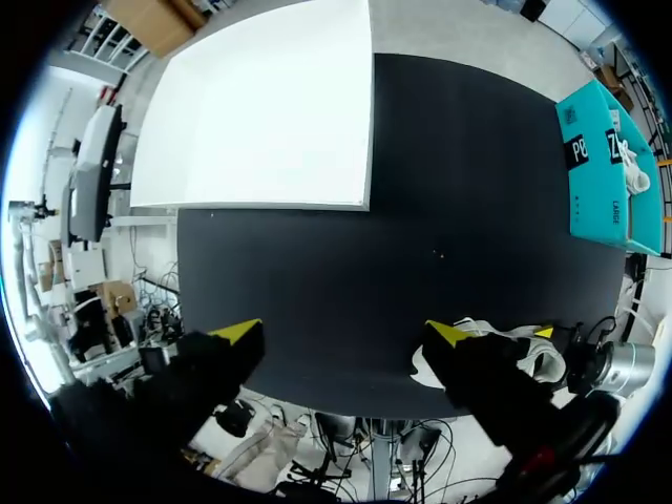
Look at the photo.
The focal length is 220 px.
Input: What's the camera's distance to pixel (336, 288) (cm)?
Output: 33.4 cm
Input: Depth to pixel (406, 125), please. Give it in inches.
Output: 11.5 in
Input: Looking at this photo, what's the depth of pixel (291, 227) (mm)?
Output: 336 mm
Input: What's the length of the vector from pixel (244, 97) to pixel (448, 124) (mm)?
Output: 372 mm
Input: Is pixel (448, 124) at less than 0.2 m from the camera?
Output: no
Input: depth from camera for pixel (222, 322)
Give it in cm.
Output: 38.3 cm
